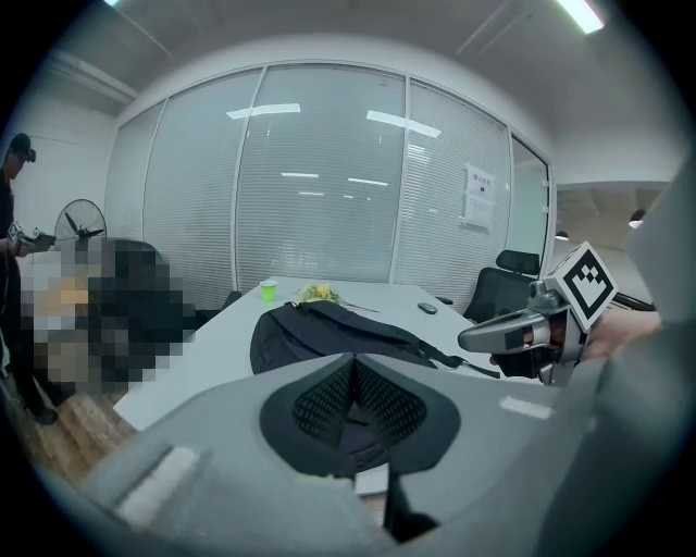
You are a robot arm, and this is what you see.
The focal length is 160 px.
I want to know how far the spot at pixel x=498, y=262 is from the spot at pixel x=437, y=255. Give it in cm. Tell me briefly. approx 54.4 centimeters
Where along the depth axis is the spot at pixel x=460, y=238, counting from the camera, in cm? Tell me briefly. Approximately 110.6 centimeters.
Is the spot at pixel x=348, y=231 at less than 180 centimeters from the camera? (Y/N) Y
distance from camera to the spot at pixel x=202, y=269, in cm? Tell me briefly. It's about 96.5 centimeters away.
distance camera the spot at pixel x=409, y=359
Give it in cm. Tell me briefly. Its depth is about 33.4 centimeters.
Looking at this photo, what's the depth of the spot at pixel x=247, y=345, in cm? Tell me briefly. Roughly 37.3 centimeters from the viewpoint.
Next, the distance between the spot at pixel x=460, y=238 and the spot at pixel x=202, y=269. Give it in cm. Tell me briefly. I'd say 194.2 centimeters.
